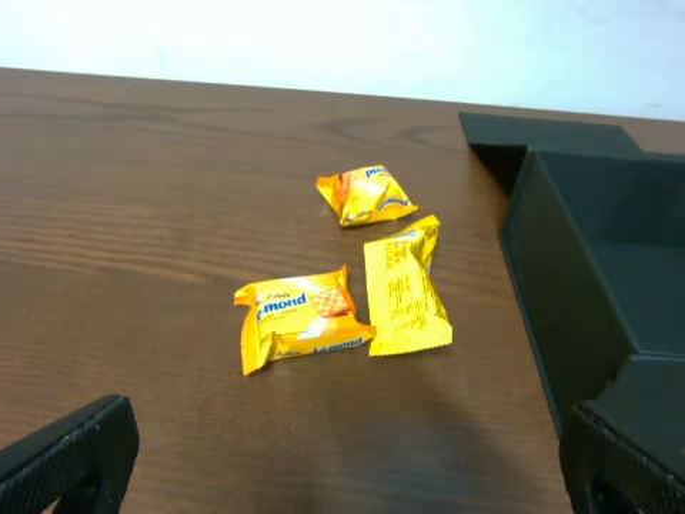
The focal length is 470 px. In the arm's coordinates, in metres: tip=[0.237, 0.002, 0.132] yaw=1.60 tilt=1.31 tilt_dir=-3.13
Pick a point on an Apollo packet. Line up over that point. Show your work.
Apollo packet: at (300, 321)
Where the gripper would land: below the picture
Offset right in the picture ~ -0.018 m
Offset up in the picture ~ 0.132 m
Picture right, in the arm's axes = (cos(yaw), sin(yaw)) = (cos(1.60), sin(1.60)) = (-0.029, 1.000)
Picture up, in the arm's axes = (-sin(yaw), cos(yaw)) = (-1.000, -0.029)
Move = offset right * picture right + offset up * picture up = -0.018 * (-0.029, 1.000) + 0.132 * (-1.000, -0.029) = (-0.131, -0.022) m
New position = tip + move = (0.237, 0.002) + (-0.131, -0.022) = (0.106, -0.020) m
Distance to move = sqrt((-0.131)**2 + (-0.022)**2) = 0.133 m
Lined up to begin with (within 0.02 m)? 0.133 >= 0.02, so no
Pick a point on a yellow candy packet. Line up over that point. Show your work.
Yellow candy packet: at (410, 321)
Where the gripper would land: below the picture
Offset right in the picture ~ 0.048 m
Offset up in the picture ~ 0.136 m
Picture right, in the arm's axes = (cos(yaw), sin(yaw)) = (cos(1.60), sin(1.60)) = (-0.029, 1.000)
Picture up, in the arm's axes = (-sin(yaw), cos(yaw)) = (-1.000, -0.029)
Move = offset right * picture right + offset up * picture up = 0.048 * (-0.029, 1.000) + 0.136 * (-1.000, -0.029) = (-0.137, 0.044) m
New position = tip + move = (0.237, 0.002) + (-0.137, 0.044) = (0.100, 0.046) m
Distance to move = sqrt((-0.137)**2 + 0.044**2) = 0.144 m
Lined up to begin with (within 0.02 m)? 0.144 >= 0.02, so no
